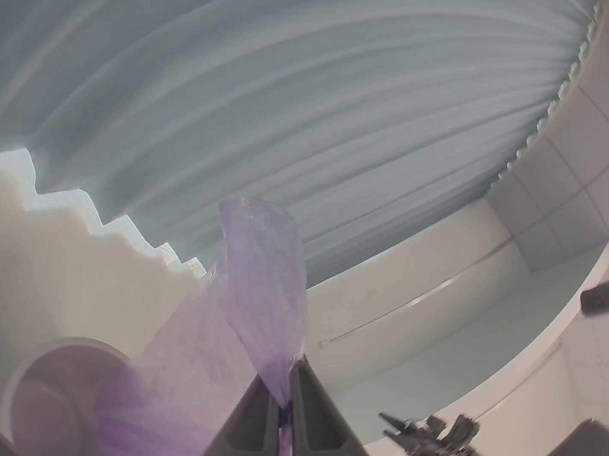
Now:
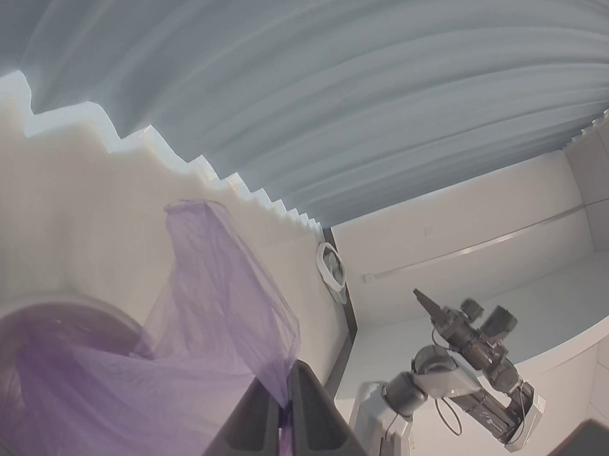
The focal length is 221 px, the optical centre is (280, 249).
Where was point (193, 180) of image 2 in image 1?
[158, 262]
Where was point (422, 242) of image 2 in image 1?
[369, 303]
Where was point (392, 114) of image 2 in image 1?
[321, 201]
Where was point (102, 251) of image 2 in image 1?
[86, 319]
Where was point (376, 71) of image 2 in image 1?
[304, 172]
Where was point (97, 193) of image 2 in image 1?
[82, 270]
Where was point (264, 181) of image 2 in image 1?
[220, 262]
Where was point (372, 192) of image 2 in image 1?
[316, 265]
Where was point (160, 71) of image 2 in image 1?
[141, 177]
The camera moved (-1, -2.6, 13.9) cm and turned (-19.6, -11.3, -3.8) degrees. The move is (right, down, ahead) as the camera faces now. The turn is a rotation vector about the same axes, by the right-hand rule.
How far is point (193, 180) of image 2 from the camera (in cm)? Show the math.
Same point in image 1: (158, 262)
Lens distortion: too large to triangulate
Estimated depth ≈ 69.9 cm
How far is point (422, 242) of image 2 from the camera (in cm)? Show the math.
Same point in image 1: (369, 303)
Lens distortion: too large to triangulate
Estimated depth ≈ 167.6 cm
